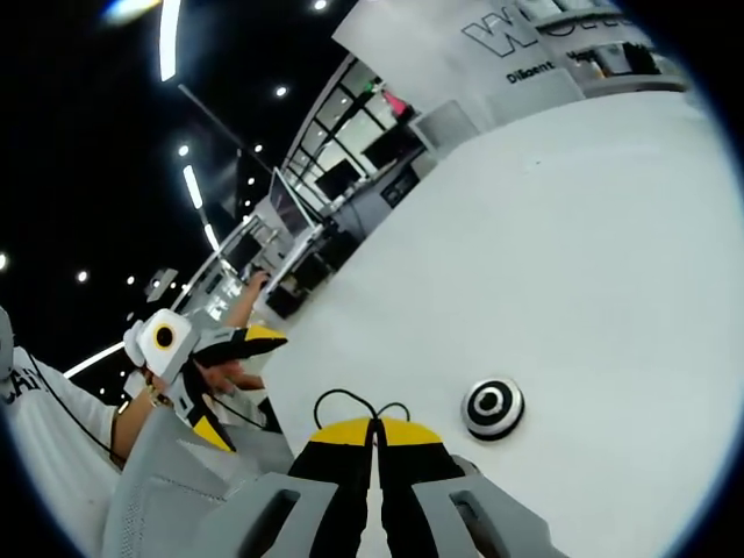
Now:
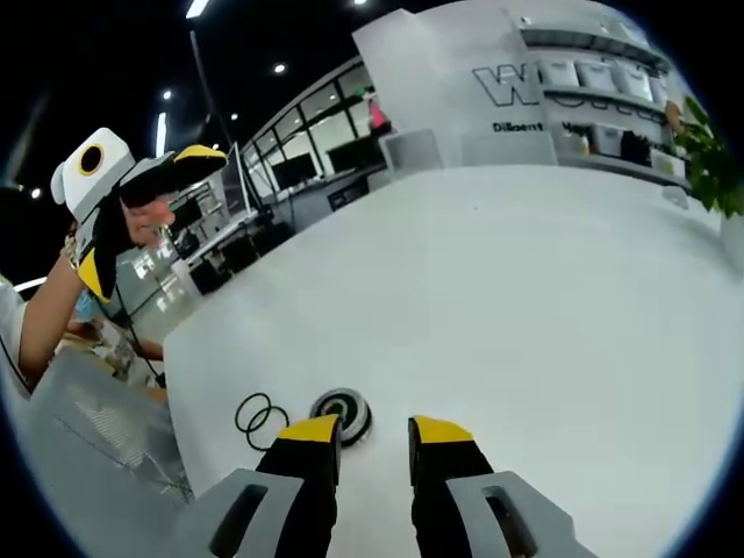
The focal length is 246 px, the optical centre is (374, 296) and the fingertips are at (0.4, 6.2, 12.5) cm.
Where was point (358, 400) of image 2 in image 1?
[512, 385]
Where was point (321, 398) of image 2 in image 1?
[470, 391]
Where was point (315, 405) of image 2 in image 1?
[464, 400]
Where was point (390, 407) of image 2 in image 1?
[539, 391]
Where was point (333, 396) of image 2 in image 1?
[484, 386]
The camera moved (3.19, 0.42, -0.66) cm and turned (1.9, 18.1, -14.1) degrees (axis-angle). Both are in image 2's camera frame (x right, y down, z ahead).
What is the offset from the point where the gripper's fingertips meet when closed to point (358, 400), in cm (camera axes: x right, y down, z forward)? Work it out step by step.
Match in image 1: (512, 385)
Lens distortion: too large to triangulate
Depth by eye ≈ 15.3 cm
Right of the camera ≈ -1.1 cm
Down from the camera ≈ 6.9 cm
From the fingertips = (right, down, depth) - fingertips = (-1.1, 6.9, 15.3) - (0.4, 6.2, 12.5) = (-1.5, 0.7, 2.8) cm
Between the fingers? no
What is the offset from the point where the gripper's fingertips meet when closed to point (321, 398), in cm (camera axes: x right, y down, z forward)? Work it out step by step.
Match in image 1: (470, 391)
Lens distortion: too large to triangulate
Depth by eye ≈ 16.4 cm
Right of the camera ≈ -3.9 cm
Down from the camera ≈ 7.3 cm
From the fingertips = (right, down, depth) - fingertips = (-3.9, 7.3, 16.4) - (0.4, 6.2, 12.5) = (-4.3, 1.1, 3.9) cm
Between the fingers? no
